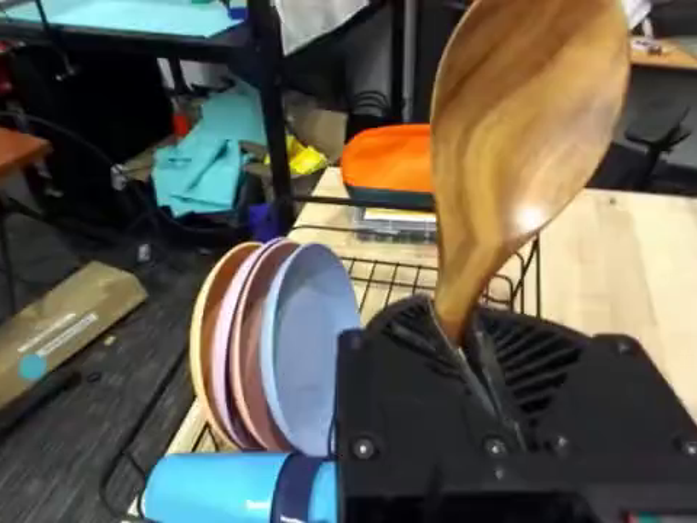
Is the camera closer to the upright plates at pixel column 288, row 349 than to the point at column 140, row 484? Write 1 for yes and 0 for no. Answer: 1
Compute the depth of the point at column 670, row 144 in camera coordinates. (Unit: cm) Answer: about 134.8 centimeters
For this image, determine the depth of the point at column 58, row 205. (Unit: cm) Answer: about 217.4 centimeters
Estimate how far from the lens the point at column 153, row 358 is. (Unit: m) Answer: about 1.612 meters
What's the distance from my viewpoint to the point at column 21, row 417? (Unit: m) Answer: about 1.415 meters
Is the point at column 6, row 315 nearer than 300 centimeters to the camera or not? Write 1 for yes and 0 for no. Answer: 1
